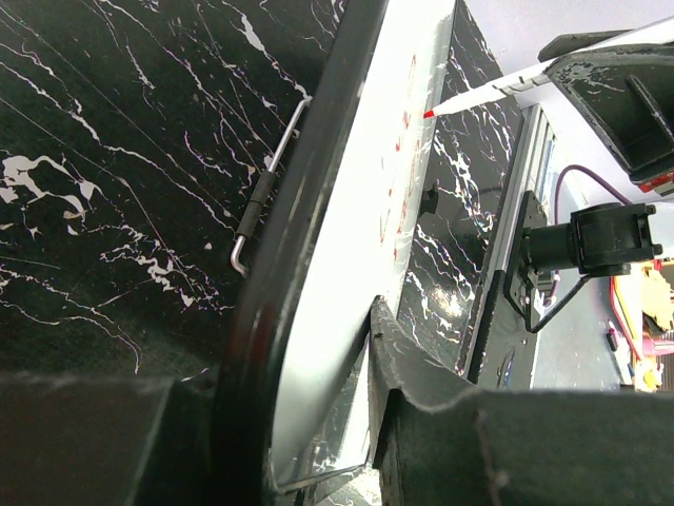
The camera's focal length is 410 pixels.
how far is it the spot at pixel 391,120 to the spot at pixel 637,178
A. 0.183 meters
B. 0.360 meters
A
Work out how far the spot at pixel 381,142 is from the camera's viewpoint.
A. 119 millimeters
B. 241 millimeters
A
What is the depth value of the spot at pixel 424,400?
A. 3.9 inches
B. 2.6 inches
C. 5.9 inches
B
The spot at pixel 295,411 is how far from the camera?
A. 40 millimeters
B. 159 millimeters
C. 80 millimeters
C
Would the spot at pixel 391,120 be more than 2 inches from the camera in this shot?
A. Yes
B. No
A
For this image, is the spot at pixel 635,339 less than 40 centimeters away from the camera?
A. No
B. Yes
A
